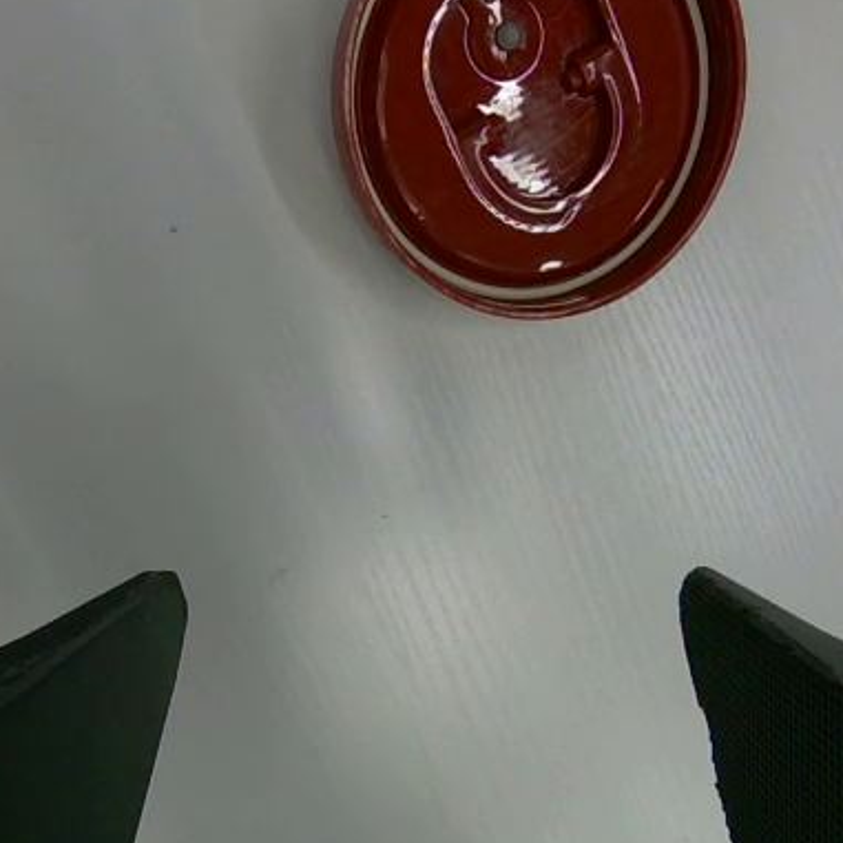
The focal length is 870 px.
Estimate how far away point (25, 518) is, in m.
0.25
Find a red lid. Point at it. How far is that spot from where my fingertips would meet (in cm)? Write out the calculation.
Where the fingertips would meet: pixel (423, 593), depth ≈ 14.9 cm
Red lid: pixel (536, 102), depth ≈ 23.9 cm
Forward = object depth − fingertip depth = 23.9 − 14.9 = 9.0 cm
Right of the fingertips ≈ 3.2 cm
Down from the fingertips ≈ -12.4 cm
Distance = √(forward² + right² + down²) = √(9.0² + 3.2² + (-12.4)²) = 15.7 cm
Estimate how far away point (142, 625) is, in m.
0.13
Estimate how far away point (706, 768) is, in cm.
30.2
